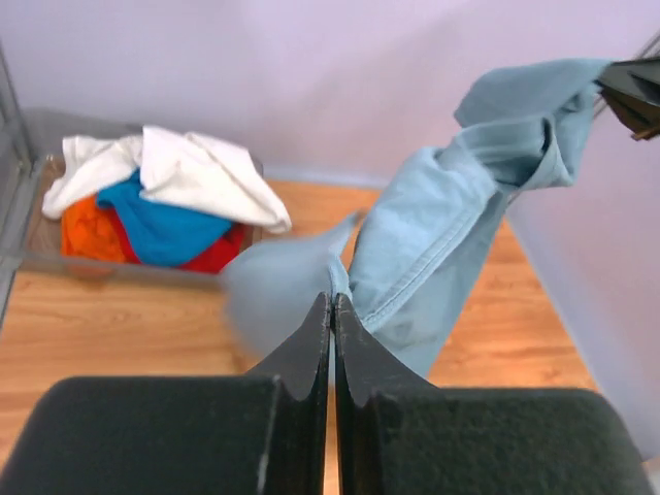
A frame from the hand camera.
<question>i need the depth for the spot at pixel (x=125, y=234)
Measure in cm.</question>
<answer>65.5 centimetres, roughly.</answer>
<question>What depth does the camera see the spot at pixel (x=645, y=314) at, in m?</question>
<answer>It's about 0.862 metres away.</answer>
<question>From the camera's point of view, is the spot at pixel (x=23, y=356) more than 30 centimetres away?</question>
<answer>yes</answer>
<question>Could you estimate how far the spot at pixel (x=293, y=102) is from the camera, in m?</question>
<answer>It's about 0.798 metres away.</answer>
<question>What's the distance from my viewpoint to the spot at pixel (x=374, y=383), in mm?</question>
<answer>Approximately 75 millimetres.</answer>
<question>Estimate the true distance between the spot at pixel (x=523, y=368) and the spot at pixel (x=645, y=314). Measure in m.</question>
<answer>Looks like 0.298 metres.</answer>
